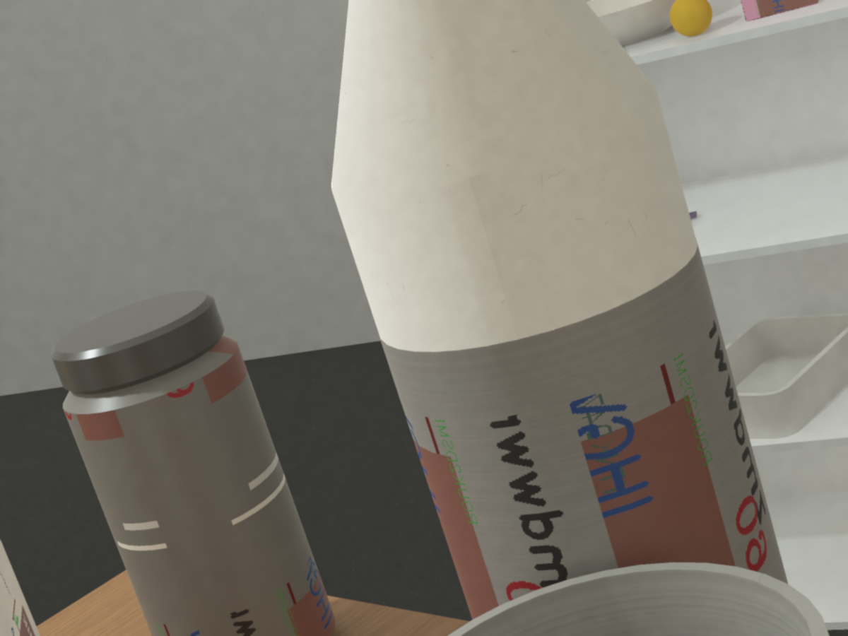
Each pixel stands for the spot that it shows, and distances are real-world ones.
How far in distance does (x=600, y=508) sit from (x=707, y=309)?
0.051 metres

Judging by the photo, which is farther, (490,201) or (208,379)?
(208,379)

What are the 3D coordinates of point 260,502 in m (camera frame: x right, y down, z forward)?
(-0.055, 0.062, 0.533)

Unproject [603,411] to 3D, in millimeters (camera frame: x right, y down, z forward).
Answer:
(38, 20, 333)

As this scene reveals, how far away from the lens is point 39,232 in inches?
136.09

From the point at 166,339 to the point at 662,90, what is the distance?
54.04 inches

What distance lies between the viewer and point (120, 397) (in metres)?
0.513

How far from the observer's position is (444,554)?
2.100m

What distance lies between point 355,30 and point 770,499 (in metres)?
1.685

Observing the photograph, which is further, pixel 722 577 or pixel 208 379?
pixel 208 379

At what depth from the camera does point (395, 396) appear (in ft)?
9.183

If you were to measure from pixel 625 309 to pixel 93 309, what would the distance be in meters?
3.236

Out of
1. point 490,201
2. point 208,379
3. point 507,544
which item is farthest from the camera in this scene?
point 208,379

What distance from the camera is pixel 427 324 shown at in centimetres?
33.7

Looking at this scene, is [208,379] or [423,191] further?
[208,379]

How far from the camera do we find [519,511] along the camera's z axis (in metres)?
0.343

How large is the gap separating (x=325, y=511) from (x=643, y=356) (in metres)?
2.070

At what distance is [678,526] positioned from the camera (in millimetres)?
343

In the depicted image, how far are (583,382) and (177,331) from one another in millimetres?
215

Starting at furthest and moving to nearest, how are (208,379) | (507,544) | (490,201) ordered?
(208,379) → (507,544) → (490,201)

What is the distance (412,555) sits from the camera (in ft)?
6.979

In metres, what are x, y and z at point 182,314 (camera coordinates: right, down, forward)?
(-0.080, -0.001, 0.520)

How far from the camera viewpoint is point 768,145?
5.838 feet
